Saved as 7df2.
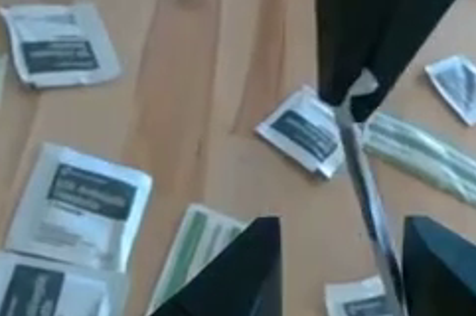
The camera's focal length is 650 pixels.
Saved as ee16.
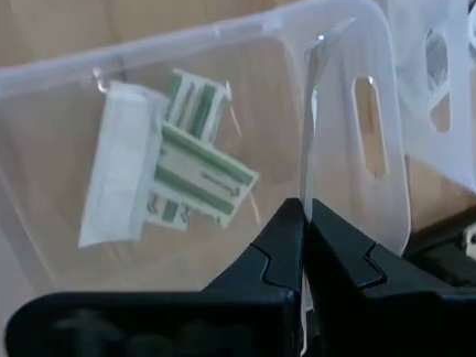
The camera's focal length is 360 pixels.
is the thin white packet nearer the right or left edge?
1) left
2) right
1)
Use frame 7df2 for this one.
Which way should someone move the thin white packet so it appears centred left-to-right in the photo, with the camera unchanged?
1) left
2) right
2)
